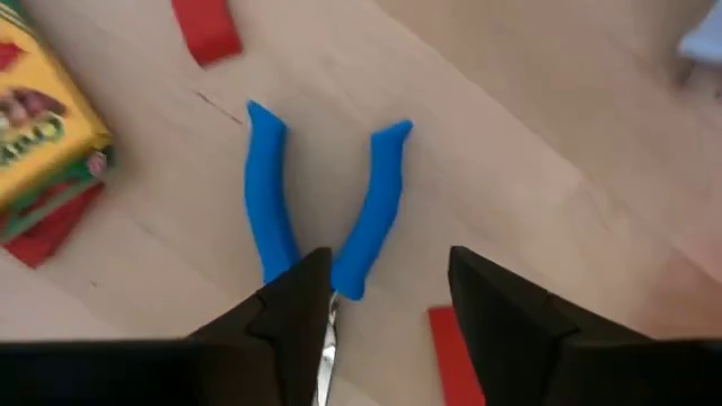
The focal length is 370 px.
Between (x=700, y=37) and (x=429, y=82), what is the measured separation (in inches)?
3.77

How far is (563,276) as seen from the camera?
161 mm

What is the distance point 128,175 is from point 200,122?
0.134 ft

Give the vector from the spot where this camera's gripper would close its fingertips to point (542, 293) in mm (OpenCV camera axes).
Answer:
(27, 1, -35)

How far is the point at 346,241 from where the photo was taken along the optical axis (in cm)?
15.1

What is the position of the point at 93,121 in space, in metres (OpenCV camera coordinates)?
(-0.107, -0.032, 0.145)

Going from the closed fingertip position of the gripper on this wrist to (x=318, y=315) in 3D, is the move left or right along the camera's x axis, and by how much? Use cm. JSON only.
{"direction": "left", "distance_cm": 2.0}

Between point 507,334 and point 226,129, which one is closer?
point 507,334

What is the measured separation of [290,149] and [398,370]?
0.113 metres

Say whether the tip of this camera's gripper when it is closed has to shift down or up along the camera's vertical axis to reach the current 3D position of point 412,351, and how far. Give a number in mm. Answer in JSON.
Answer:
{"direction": "down", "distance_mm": 51}

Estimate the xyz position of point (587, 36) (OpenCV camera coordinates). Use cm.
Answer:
(9.1, -6.5, 14.5)

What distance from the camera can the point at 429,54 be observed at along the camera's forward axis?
0.148 m

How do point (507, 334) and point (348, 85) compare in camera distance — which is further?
point (348, 85)

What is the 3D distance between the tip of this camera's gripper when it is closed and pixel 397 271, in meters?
0.056

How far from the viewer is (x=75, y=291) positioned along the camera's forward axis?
0.170 m

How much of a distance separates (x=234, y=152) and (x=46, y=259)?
0.102 metres

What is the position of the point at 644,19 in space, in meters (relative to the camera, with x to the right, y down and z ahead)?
(0.112, -0.071, 0.143)

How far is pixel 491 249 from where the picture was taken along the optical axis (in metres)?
0.160

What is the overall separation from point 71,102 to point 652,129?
0.766 feet

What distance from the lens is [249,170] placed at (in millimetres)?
144

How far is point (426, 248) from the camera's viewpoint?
0.528 ft

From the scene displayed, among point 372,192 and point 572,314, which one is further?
point 372,192

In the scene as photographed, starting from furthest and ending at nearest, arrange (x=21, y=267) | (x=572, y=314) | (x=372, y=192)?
1. (x=21, y=267)
2. (x=372, y=192)
3. (x=572, y=314)

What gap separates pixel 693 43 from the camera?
0.434ft

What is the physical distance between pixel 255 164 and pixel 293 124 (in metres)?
0.025

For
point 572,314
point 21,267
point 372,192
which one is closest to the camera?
point 572,314

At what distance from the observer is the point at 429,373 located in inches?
6.70
